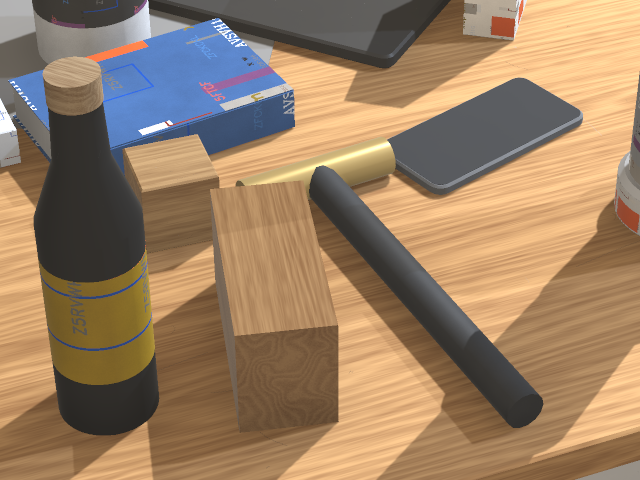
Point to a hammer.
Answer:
[406,271]

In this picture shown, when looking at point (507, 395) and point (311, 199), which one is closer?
point (507, 395)

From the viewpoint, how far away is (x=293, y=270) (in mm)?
1031

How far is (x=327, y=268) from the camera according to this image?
45.34 inches

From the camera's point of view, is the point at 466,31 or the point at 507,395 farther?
the point at 466,31

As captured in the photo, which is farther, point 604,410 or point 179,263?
point 179,263

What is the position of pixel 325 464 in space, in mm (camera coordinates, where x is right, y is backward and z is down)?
(3, -1009, 128)

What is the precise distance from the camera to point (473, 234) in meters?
1.179

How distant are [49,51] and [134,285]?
0.415m

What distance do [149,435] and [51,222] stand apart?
0.155 m

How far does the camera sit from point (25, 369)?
1.076 m

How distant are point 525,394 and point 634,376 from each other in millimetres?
87

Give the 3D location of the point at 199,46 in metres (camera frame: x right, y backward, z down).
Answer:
(-0.089, -1.309, -0.144)

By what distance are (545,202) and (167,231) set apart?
10.22 inches

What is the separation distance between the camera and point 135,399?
102.2 cm

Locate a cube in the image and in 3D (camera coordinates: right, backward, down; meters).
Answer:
(172,190), at (-0.095, -1.141, -0.032)

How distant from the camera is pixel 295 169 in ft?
3.919

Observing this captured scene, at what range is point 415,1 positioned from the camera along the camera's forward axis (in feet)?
4.585

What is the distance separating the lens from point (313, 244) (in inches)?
41.34
